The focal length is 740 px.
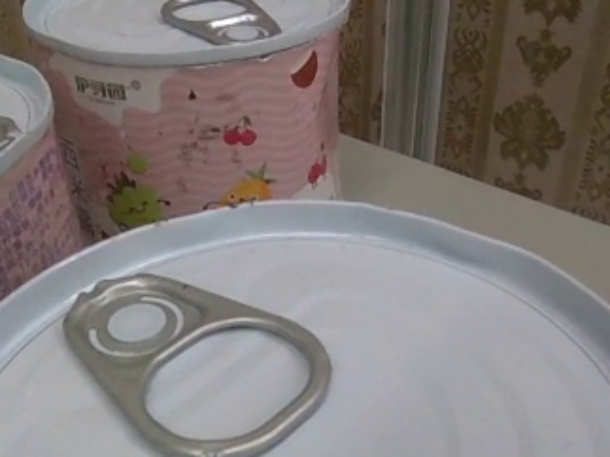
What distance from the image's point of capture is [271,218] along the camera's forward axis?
95 millimetres

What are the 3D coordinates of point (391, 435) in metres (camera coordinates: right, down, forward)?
(0.008, 0.019, 0.066)

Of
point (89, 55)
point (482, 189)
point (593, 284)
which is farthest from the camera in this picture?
point (482, 189)

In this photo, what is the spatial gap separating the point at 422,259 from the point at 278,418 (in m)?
0.031

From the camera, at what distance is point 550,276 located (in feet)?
0.273

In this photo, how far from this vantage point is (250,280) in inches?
3.42

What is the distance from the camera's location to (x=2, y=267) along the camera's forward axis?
11.5 cm

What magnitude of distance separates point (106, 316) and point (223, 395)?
0.019m

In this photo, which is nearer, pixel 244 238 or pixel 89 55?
pixel 244 238

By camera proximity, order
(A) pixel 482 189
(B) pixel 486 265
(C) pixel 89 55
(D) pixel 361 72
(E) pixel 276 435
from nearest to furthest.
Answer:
(E) pixel 276 435
(B) pixel 486 265
(C) pixel 89 55
(A) pixel 482 189
(D) pixel 361 72

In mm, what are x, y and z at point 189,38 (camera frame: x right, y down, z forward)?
(-24, -39, 159)

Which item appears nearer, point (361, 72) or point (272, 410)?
point (272, 410)

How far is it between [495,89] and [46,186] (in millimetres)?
615

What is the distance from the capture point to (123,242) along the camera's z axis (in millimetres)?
89

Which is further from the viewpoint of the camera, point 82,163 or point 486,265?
point 82,163

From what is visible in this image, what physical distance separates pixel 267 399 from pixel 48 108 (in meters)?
0.077

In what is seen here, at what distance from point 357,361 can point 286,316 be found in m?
0.011

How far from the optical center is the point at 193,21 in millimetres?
164

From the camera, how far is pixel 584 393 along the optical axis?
71 mm

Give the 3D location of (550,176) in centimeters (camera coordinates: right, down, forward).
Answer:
(22.5, -4.6, 68.9)

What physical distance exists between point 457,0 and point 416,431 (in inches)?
25.85

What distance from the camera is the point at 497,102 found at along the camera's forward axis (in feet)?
2.268

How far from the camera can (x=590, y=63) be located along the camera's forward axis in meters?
0.622
